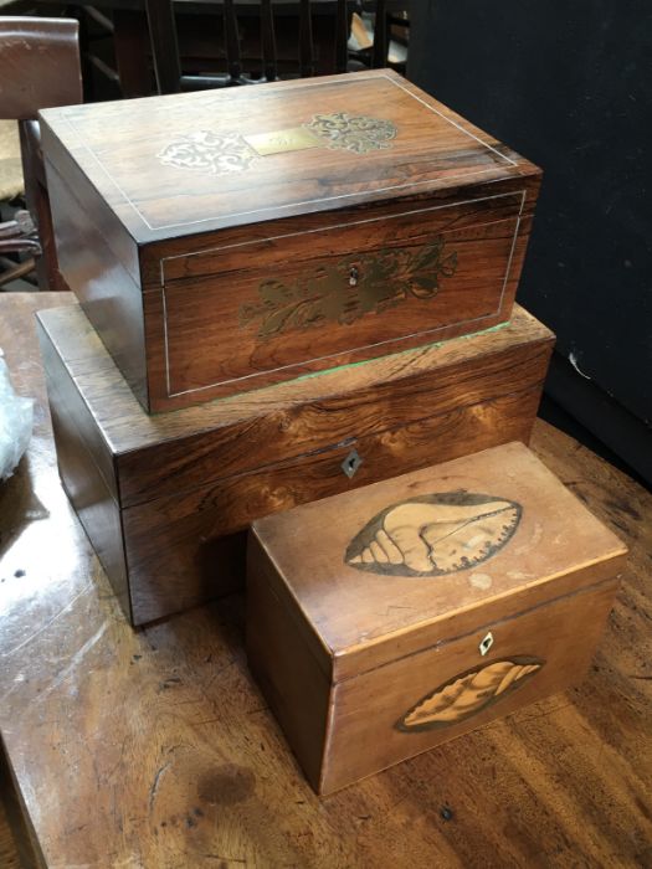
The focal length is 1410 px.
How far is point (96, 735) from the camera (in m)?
1.001
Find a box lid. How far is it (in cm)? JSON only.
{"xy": [268, 152], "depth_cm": 102.4}
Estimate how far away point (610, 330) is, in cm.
136.2
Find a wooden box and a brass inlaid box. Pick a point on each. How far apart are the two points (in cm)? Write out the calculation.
Wooden box: pixel (262, 447), depth ≈ 102.0 cm
Brass inlaid box: pixel (280, 230), depth ≈ 95.3 cm
Difference in the image plane ≈ 14.8 cm
Depth difference = 102.0 − 95.3 = 6.7 cm
Total distance = √(difference in the image plane² + depth difference²) = √(14.8² + 6.7²) = 16.2 cm
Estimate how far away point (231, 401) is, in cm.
101.2
